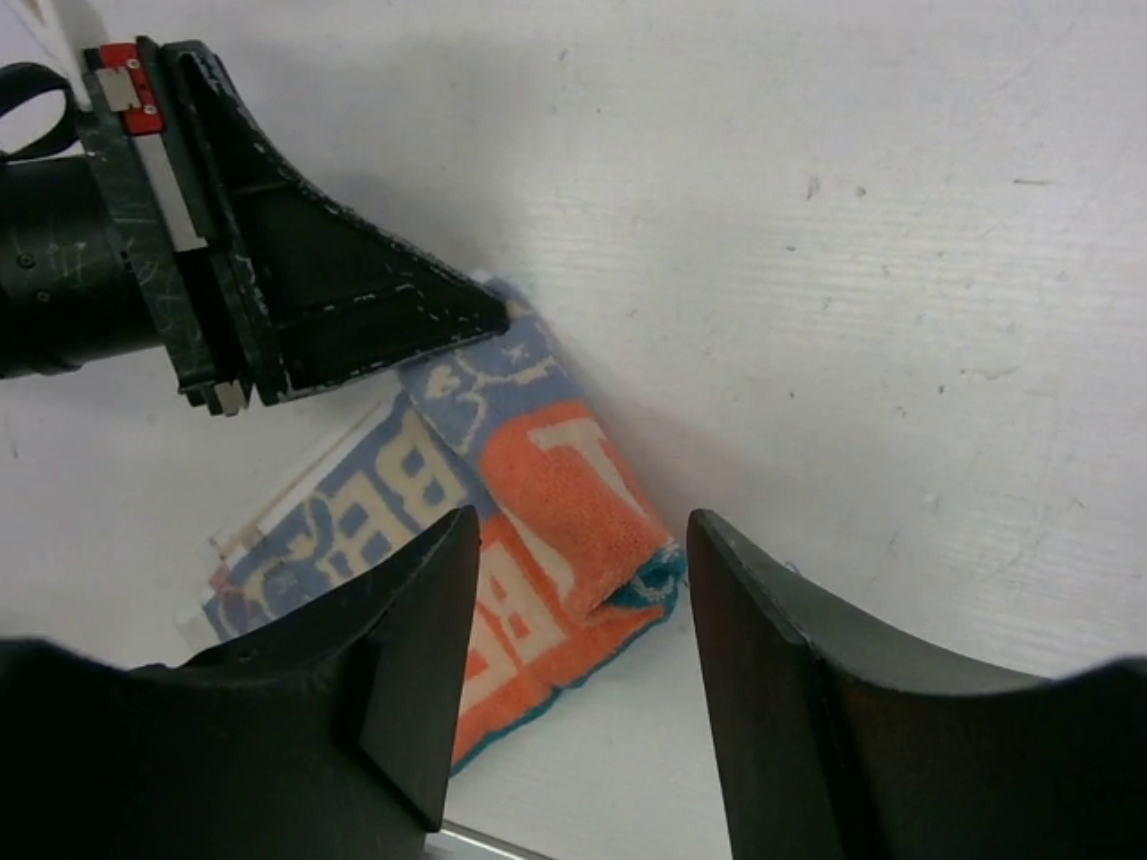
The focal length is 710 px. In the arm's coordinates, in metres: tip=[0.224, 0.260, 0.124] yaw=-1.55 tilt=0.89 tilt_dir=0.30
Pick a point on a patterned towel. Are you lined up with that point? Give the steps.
Patterned towel: pixel (488, 429)
Spot straight below the gripper: (683, 483)
Error right in the picture ≈ -0.053 m
Error up in the picture ≈ 0.019 m
Picture right, in the arm's axes = (cos(yaw), sin(yaw)) = (cos(-1.55), sin(-1.55)) = (0.021, -1.000)
Picture up, in the arm's axes = (-sin(yaw), cos(yaw)) = (1.000, 0.021)
Move = error right * picture right + error up * picture up = -0.053 * (0.021, -1.000) + 0.019 * (1.000, 0.021) = (0.018, 0.053) m
New position = tip + move = (0.224, 0.260) + (0.018, 0.053) = (0.242, 0.313) m
Length of the move = sqrt(0.018^2 + 0.053^2) = 0.056 m
Lined up (within 0.02 m)? 0.056 >= 0.02, so no
